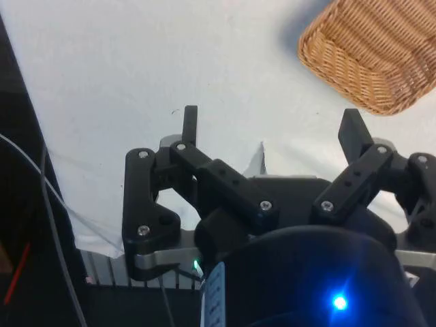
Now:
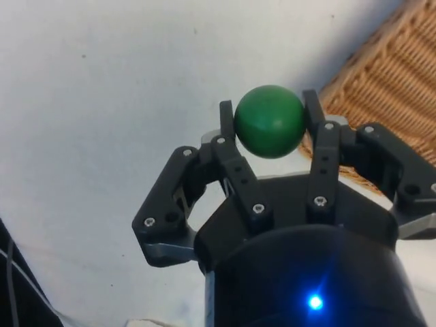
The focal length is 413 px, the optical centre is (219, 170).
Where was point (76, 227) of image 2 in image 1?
[99, 127]
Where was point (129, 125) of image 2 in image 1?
[159, 31]
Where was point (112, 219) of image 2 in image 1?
[131, 120]
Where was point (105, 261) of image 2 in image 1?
[120, 162]
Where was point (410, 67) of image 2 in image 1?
out of view
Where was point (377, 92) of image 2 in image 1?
[363, 18]
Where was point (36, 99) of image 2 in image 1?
[84, 0]
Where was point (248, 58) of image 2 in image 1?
out of view
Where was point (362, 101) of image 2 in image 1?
[351, 25]
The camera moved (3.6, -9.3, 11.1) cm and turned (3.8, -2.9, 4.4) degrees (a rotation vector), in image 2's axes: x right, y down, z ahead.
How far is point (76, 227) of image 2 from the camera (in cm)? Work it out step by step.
In image 1: (99, 127)
Lens distortion: small
With the camera's turn undone = (99, 127) rotated by (-3.8, 2.9, -4.4) degrees = (120, 163)
Parallax in y = 163 - 227 = -64 px
Pixels from centre = 163 - 170 = -7 px
Depth = (focal length × move down - pixels from centre × move ahead) / parallax = (413 × (-9.3) - (-7) × 11.1) / (-64) = (-3840.9 - (-77.7)) / (-64) = -3763.2 / (-64) = 58.8 cm
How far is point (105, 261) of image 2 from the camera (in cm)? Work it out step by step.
In image 1: (120, 162)
Lens distortion: small
With the camera's turn undone = (120, 162) rotated by (-3.8, 2.9, -4.4) degrees = (142, 196)
Parallax in y = 196 - 261 = -65 px
Pixels from centre = 196 - 170 = 26 px
Depth = (focal length × move down - pixels from centre × move ahead) / parallax = (413 × (-9.3) - 26 × 11.1) / (-65) = (-3840.9 - 288.6) / (-65) = -4129.5 / (-65) = 63.5 cm
